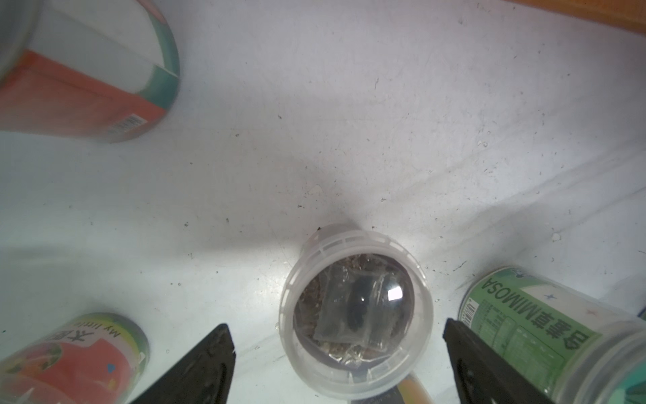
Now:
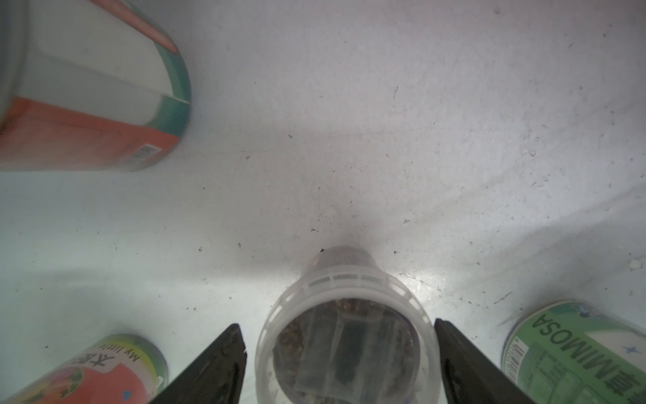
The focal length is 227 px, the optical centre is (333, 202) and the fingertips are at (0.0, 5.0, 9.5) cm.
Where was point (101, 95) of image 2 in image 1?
[103, 57]
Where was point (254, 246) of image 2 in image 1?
[242, 221]
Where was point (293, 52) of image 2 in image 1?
[284, 37]
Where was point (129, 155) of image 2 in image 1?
[113, 124]
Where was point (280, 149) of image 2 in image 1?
[269, 129]
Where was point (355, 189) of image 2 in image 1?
[339, 169]
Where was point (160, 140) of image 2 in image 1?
[146, 112]
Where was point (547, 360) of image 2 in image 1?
[492, 311]
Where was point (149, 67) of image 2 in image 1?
[143, 35]
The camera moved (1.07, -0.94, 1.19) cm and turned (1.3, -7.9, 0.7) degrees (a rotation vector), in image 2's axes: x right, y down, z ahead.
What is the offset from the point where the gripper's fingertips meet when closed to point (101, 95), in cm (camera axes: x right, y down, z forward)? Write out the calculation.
In image 1: (103, 57)
Lens distortion: small
Without the rotation = (103, 57) rotated by (-1.3, 7.9, -0.7) degrees = (160, 82)
Disparity in x = 160 - 101 = 59 px
Pixels from centre = 160 - 333 = -173 px
Depth = (focal length * move right - pixels from centre * move ahead) / disparity = (227 * 1.07 - (-173) * 1.19) / 59 = (242.89 - (-205.87)) / 59 = 448.76 / 59 = 7.6 cm
Right of the camera: about -7.8 cm
Down from the camera: about -3.4 cm
Offset = (right, down, depth) - fingertips = (-7.8, -3.4, 7.6) - (0.0, 5.0, 9.5) = (-7.8, -8.4, -1.9) cm
Between the fingers? no
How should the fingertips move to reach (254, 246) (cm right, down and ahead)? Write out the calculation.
In image 1: (242, 221)
Lens distortion: small
Without the rotation = (242, 221) rotated by (-1.3, 7.9, -0.7) degrees = (277, 226)
Disparity in x = 277 - 254 = 23 px
Pixels from centre = 277 - 333 = -56 px
Depth = (focal length * move right - pixels from centre * move ahead) / disparity = (227 * 1.07 - (-56) * 1.19) / 23 = (242.89 - (-66.64)) / 23 = 309.53 / 23 = 13.5 cm
Right of the camera: about -4.8 cm
Down from the camera: about 2.4 cm
Offset = (right, down, depth) - fingertips = (-4.8, 2.4, 13.5) - (0.0, 5.0, 9.5) = (-4.8, -2.6, 4.0) cm
Between the fingers? no
